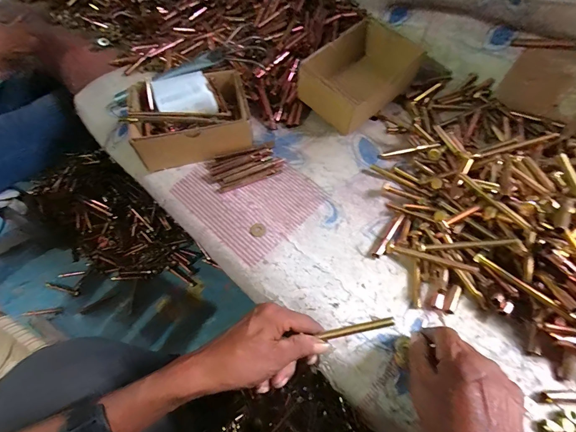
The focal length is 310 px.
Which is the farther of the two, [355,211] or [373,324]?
[355,211]

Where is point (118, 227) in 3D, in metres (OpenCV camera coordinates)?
(-0.527, 0.036, 0.938)

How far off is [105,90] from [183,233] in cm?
48.7

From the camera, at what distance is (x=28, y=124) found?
2.606ft

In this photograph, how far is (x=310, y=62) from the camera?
1.796ft

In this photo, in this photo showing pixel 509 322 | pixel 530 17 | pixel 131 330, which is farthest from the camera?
pixel 131 330

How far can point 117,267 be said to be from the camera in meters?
0.930

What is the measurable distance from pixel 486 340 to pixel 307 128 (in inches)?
16.47

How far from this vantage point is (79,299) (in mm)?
884

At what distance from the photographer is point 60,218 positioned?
98.2 centimetres

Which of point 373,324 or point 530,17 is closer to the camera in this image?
point 373,324

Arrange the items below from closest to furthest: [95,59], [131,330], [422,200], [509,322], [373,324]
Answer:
[373,324] → [509,322] → [422,200] → [95,59] → [131,330]

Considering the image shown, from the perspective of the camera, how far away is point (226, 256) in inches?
17.11

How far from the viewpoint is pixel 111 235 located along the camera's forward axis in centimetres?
93.4

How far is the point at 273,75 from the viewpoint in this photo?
0.605 meters

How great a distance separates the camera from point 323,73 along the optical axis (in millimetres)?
595

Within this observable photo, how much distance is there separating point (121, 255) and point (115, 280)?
0.079m

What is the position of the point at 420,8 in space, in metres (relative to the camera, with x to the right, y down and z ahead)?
(0.271, -0.425, 0.652)

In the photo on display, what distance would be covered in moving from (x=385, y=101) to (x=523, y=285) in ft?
1.215

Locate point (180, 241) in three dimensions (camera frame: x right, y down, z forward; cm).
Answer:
(-34.8, 8.5, 98.1)

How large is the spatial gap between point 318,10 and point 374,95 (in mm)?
287

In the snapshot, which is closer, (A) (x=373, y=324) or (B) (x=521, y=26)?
(A) (x=373, y=324)

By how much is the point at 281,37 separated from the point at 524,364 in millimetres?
646
